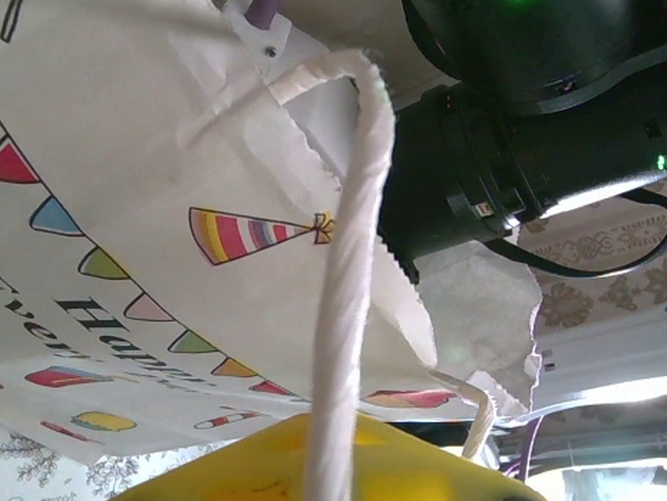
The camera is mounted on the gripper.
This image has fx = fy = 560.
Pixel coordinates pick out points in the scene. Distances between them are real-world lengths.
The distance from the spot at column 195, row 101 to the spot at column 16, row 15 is 28mm.
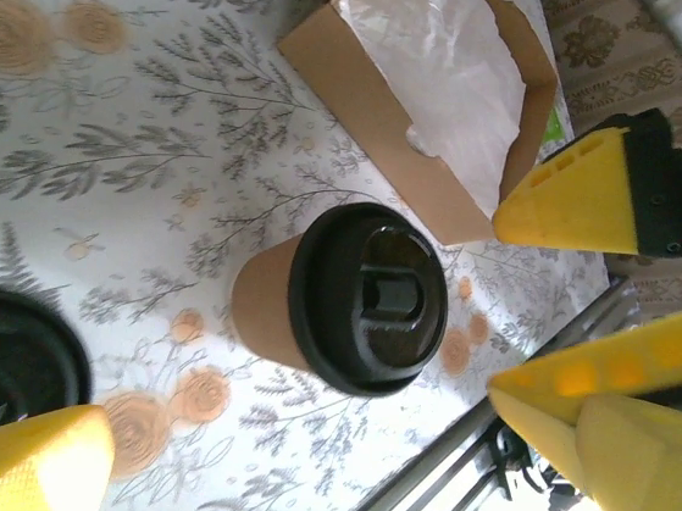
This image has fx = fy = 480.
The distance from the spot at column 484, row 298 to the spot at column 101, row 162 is 335mm.
